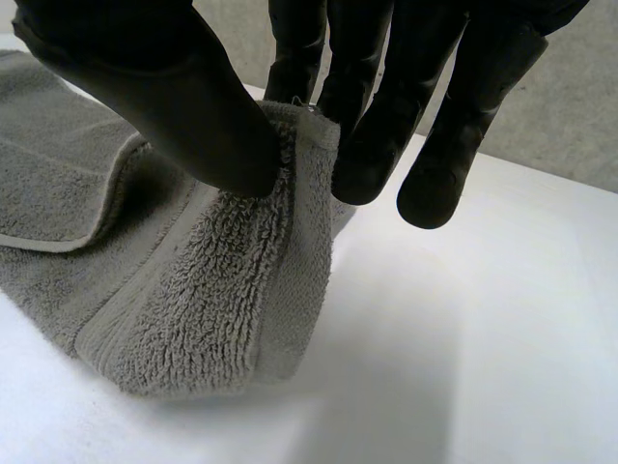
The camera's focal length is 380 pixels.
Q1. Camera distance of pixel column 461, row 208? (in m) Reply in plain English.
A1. Close to 0.452 m.

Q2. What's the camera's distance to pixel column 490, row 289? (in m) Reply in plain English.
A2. About 0.330 m.

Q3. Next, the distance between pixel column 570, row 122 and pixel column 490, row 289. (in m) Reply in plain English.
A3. I'd say 0.388 m.

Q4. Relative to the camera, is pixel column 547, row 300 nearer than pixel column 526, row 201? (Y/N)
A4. Y

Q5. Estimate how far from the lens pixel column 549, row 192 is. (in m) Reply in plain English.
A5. I'd say 0.537 m.

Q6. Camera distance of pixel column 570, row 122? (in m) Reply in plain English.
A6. It's about 0.559 m away.

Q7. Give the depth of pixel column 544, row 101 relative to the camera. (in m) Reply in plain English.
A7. Around 0.561 m.

